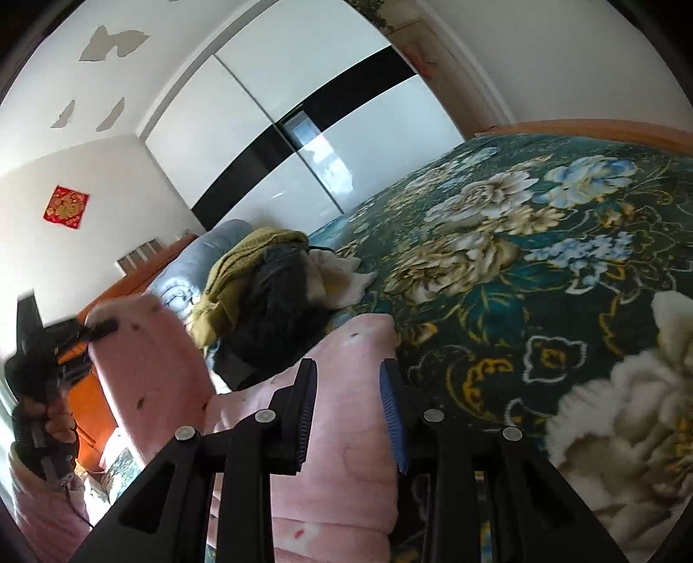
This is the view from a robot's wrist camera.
- Which sits in front relative to the camera, the pink fleece garment at <338, 433> or point <495, 255>?
- the pink fleece garment at <338, 433>
- Range to the olive knit garment?
- 16.9 inches
- How far is point <375, 404> from me, looking through this camera?
- 6.7 inches
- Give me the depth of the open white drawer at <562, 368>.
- not visible
- At which pixel can you see a white sliding wardrobe, and how far away, in inches?
- <241, 143>, 64.0 inches
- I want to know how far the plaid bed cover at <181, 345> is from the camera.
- not visible
- Point <177, 231> and point <377, 251>: distance?
- 74.0 inches
- Find the dark teal floral bedspread and give the pixel.
- <542, 242>
